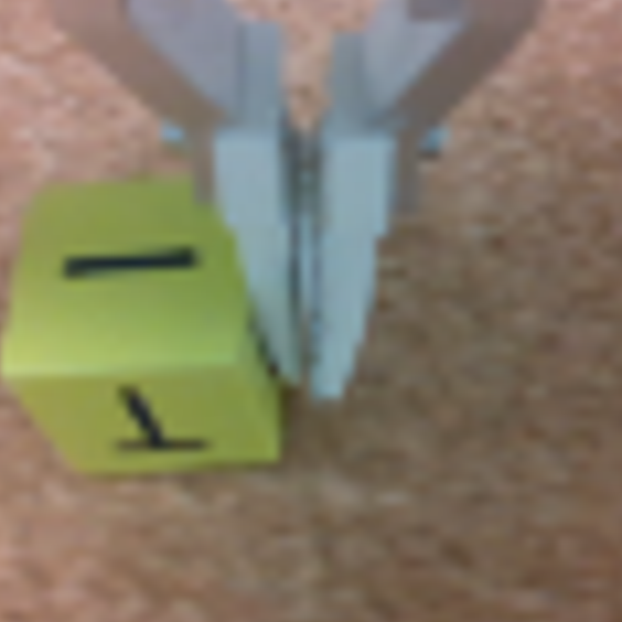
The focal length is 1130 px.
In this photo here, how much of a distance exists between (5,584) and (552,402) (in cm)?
9.1

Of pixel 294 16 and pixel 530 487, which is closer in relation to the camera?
pixel 530 487

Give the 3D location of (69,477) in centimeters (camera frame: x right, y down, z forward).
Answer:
(-3.9, 2.7, 18.3)

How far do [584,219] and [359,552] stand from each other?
73mm

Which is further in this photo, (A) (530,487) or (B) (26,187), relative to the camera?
(B) (26,187)

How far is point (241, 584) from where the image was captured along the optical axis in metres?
0.171

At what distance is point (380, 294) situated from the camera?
196 mm

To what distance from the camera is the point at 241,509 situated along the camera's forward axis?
0.178 m

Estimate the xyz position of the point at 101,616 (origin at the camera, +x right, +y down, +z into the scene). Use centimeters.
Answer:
(-3.1, 4.6, 17.1)

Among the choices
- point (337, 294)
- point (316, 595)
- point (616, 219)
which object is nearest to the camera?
point (316, 595)

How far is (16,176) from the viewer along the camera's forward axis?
0.709 feet

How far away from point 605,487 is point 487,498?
18 mm

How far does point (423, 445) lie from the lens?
0.592 ft

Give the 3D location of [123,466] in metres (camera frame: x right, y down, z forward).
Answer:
(-0.029, 0.025, 0.178)

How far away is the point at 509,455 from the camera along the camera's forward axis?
0.178 metres

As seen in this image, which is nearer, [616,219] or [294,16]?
[616,219]

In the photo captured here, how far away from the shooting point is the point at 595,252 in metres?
0.196

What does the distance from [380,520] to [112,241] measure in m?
0.091

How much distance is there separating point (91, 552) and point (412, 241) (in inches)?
3.01

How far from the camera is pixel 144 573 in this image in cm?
17.4

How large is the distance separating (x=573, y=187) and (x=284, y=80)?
6.1 cm

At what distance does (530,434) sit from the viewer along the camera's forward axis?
17.9 centimetres

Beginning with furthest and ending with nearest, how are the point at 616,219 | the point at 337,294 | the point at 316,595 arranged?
the point at 337,294 > the point at 616,219 > the point at 316,595
